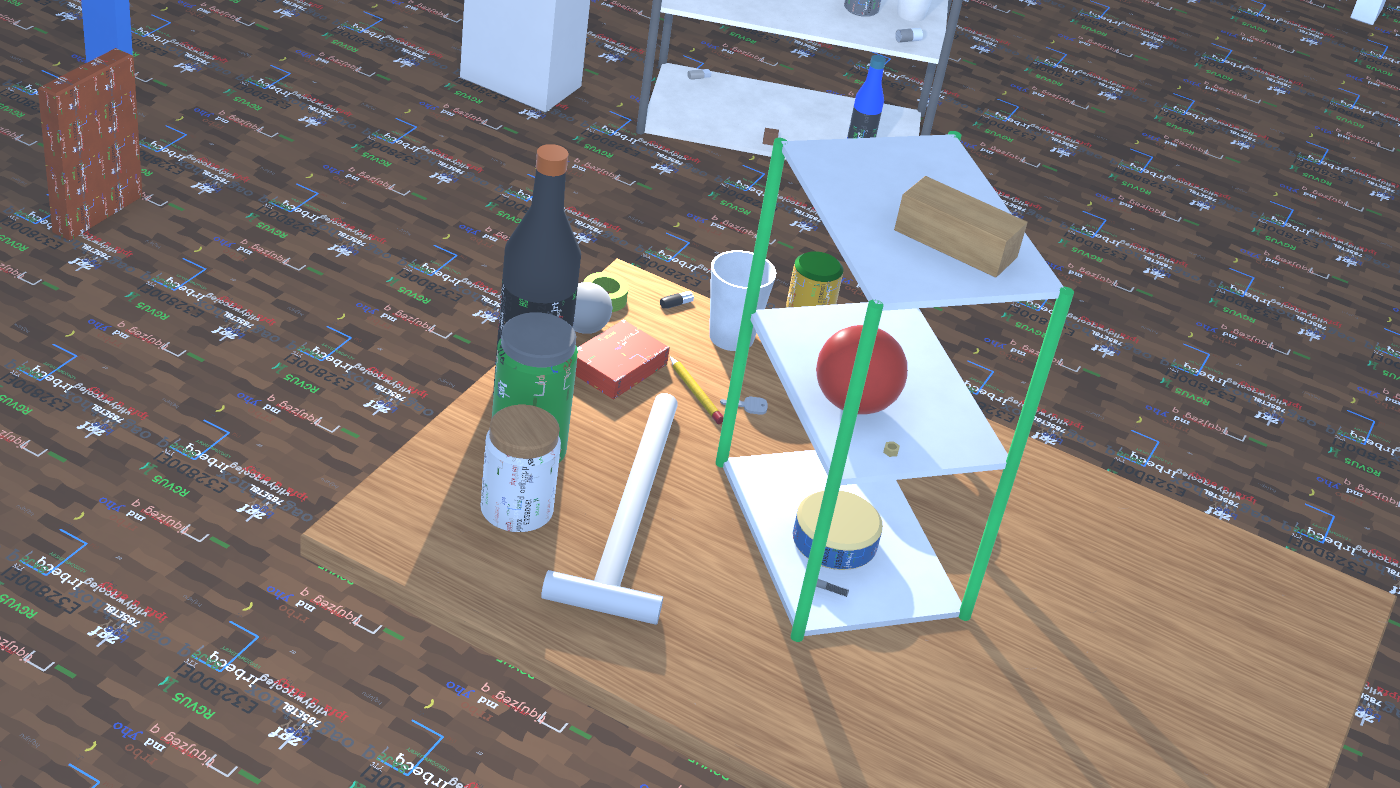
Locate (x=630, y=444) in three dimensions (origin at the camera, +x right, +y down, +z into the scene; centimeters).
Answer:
(-7.2, 5.2, 192.6)

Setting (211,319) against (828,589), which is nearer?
(828,589)

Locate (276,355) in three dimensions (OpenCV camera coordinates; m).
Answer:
(-0.730, -0.066, 3.211)

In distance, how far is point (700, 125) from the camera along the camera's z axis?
397.9 centimetres

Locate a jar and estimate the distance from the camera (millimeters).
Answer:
(520, 468), 1743 millimeters

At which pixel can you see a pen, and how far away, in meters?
(697, 391), 1.995 meters

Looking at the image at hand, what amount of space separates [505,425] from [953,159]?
0.483 m

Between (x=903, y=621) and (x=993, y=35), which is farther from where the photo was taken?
(x=993, y=35)

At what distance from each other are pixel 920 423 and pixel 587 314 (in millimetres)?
474

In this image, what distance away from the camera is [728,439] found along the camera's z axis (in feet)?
6.213

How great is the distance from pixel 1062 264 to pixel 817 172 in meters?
2.209

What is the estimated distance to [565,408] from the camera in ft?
6.022

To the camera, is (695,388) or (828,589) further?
(695,388)

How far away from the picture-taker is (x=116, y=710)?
2570 mm

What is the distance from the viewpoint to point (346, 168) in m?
3.690

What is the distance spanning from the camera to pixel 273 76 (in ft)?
12.876

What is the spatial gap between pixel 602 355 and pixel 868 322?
545 millimetres

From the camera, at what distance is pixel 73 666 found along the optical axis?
262.0 cm

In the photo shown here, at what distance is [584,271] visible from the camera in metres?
3.525
